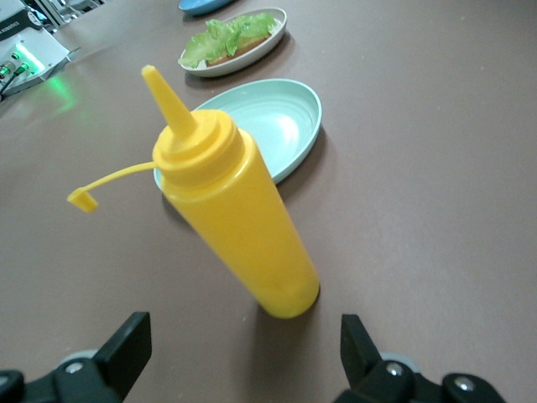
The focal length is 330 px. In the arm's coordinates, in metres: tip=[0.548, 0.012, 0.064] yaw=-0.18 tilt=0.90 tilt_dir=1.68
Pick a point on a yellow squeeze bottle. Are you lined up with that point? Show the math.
Yellow squeeze bottle: at (216, 182)
Where the gripper would land if lowered vertically: (289, 359)
Error right in the image ≈ 0.015 m, after correcting for the viewing angle (in raw pixels, the point is left of the landing spot)
Error up in the image ≈ 0.027 m
Image right, in the arm's axes = (cos(yaw), sin(yaw)) = (cos(-0.18), sin(-0.18)) = (0.984, -0.179)
Image up, in the arm's axes = (-sin(yaw), cos(yaw)) = (0.179, 0.984)
Move = error right × image right + error up × image up = 0.015 × (0.984, -0.179) + 0.027 × (0.179, 0.984) = (0.020, 0.024) m
Target = tip + move = (0.548, 0.012) + (0.020, 0.024) = (0.568, 0.036) m
Length of the move = √(0.020² + 0.024²) = 0.031 m
Lined up (within 0.02 m)? 0.031 ≥ 0.02, so no
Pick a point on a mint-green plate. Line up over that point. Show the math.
Mint-green plate: at (278, 109)
Where the gripper would land if lowered vertically: (289, 359)
Error right in the image ≈ 0.005 m, after correcting for the viewing angle (in raw pixels, the point is left of the landing spot)
Error up in the image ≈ 0.278 m
Image right, in the arm's axes = (cos(yaw), sin(yaw)) = (cos(-0.18), sin(-0.18)) = (0.984, -0.179)
Image up, in the arm's axes = (-sin(yaw), cos(yaw)) = (0.179, 0.984)
Move = error right × image right + error up × image up = 0.005 × (0.984, -0.179) + 0.278 × (0.179, 0.984) = (0.055, 0.273) m
Target = tip + move = (0.548, 0.012) + (0.055, 0.273) = (0.603, 0.285) m
Length of the move = √(0.055² + 0.273²) = 0.278 m
Lined up before the move (within 0.02 m)? 0.278 ≥ 0.02, so no
